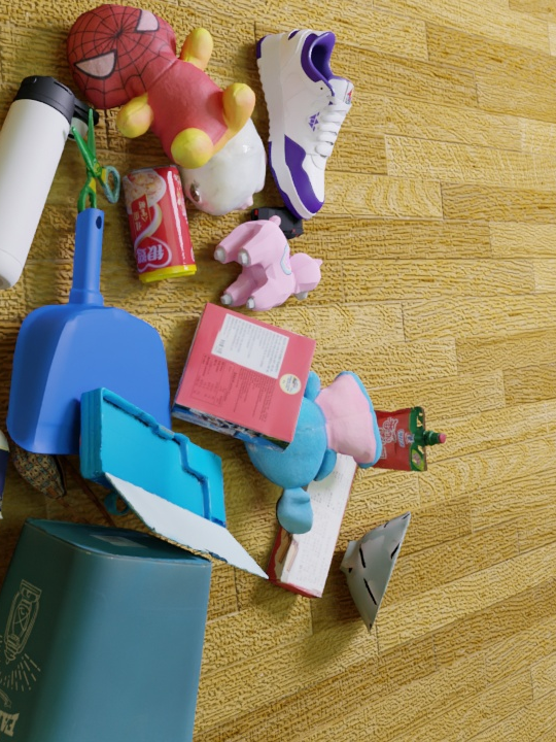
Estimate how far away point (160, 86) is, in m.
0.98
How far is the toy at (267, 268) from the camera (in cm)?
118.9
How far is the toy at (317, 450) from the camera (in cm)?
118.9
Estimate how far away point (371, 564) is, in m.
1.25
